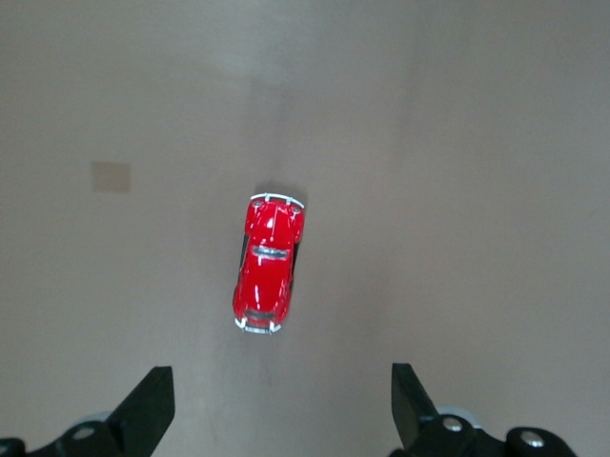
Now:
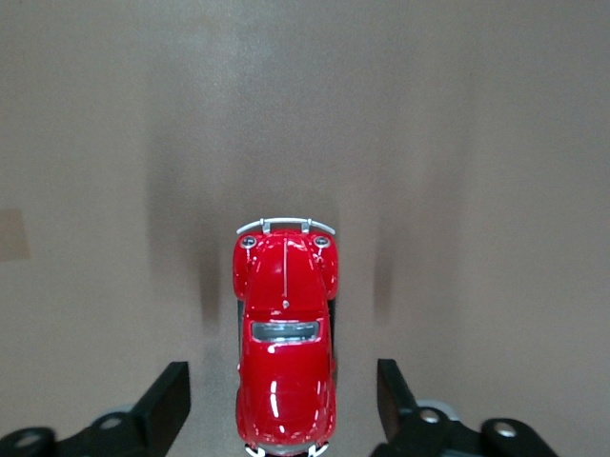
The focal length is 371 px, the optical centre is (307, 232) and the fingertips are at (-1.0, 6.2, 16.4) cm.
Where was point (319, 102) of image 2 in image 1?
[308, 133]
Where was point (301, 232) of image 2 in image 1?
[285, 204]
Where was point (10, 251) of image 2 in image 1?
[118, 188]
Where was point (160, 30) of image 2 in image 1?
[226, 81]
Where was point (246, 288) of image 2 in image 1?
[251, 228]
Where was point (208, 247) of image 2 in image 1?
[233, 202]
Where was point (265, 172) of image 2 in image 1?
[271, 168]
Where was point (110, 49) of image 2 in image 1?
[197, 88]
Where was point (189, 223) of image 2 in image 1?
[225, 188]
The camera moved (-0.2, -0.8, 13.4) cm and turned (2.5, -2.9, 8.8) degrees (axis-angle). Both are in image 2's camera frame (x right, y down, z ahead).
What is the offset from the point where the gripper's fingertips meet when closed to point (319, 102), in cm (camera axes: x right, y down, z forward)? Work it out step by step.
Match in image 1: (308, 133)
Lens distortion: small
With the camera's turn undone = (308, 133) rotated by (-2.5, 2.9, -8.8) degrees = (313, 150)
Parallax in y = 150 - 102 = 48 px
Pixels from centre = 150 - 232 = -82 px
Depth = (focal length × move down - pixels from centre × move ahead) / parallax = (371 × (-0.8) - (-82) × 13.4) / 48 = (-296.8 - (-1098.8)) / 48 = 802 / 48 = 16.7 cm
Right of the camera = (x - centre x) × depth / focal length = (319 - 307) × 16.7 / 371 = 0.5 cm
Down from the camera = (y - centre y) × depth / focal length = (102 - 232) × 16.7 / 371 = -5.9 cm
From the fingertips = (right, down, depth) - fingertips = (0.5, -5.9, 16.7) - (-1.0, 6.2, 16.4) = (1.5, -12.1, 0.3) cm
Between the fingers? no
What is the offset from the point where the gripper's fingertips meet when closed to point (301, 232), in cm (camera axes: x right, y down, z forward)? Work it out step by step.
Match in image 1: (285, 204)
Lens distortion: small, but the point shifts too little to triangulate reliably
Depth by eye ≈ 15.3 cm
Right of the camera = (x - centre x) × depth / focal length = (301 - 307) × 15.3 / 371 = -0.2 cm
Down from the camera = (y - centre y) × depth / focal length = (232 - 232) × 15.3 / 371 = 0.0 cm
From the fingertips = (right, down, depth) - fingertips = (-0.2, 0.0, 15.3) - (-1.0, 6.2, 16.4) = (0.8, -6.2, -1.1) cm
Between the fingers? no
